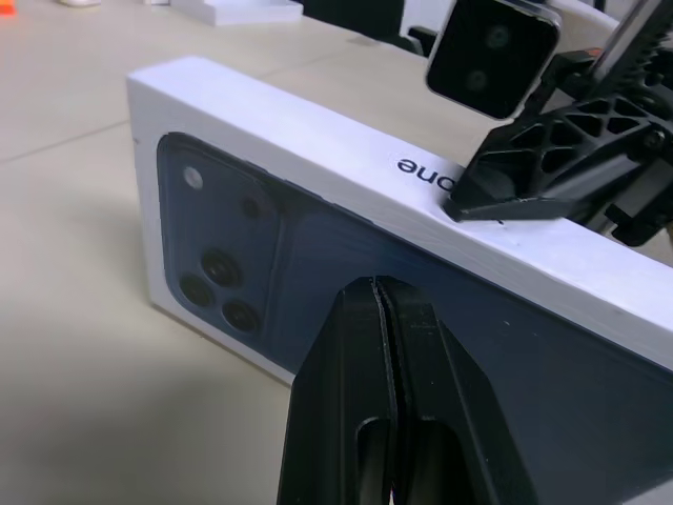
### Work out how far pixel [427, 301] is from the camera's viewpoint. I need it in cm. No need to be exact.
Roughly 9 cm.

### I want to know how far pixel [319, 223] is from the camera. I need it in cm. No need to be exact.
Maybe 11 cm.

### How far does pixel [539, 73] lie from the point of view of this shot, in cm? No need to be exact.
It's about 15 cm away.

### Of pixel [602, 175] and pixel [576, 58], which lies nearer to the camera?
Pixel [602, 175] is the nearer one.

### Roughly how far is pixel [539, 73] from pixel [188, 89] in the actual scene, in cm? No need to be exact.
Roughly 12 cm in a straight line.

